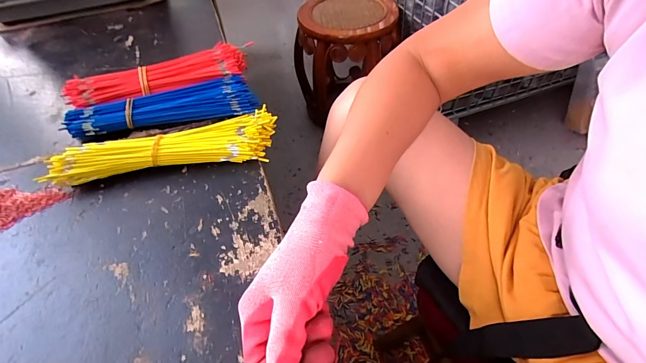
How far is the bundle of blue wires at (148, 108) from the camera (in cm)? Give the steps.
Edge pixels: (67, 130), (252, 92)
Real size: about 26.6 cm
Size in the image = sqrt((252 - 67)^2 + (130 - 92)^2) = 189 px
Focal length: about 330 px
Distance from the camera = focal length * real size / size in the image = 330 * 26.6 / 189 = 46.4 cm
